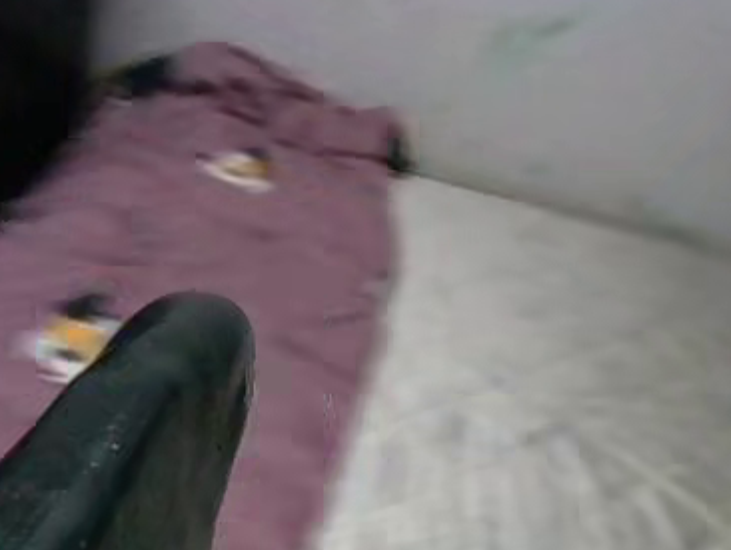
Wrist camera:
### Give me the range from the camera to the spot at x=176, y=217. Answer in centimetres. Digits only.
102.5

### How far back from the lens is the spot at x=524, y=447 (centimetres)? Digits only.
80.8

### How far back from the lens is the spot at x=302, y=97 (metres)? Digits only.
1.400

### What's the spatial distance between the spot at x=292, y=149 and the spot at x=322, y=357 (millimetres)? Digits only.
547

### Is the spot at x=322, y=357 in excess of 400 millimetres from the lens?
yes

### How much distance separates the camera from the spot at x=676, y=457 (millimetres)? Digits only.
843

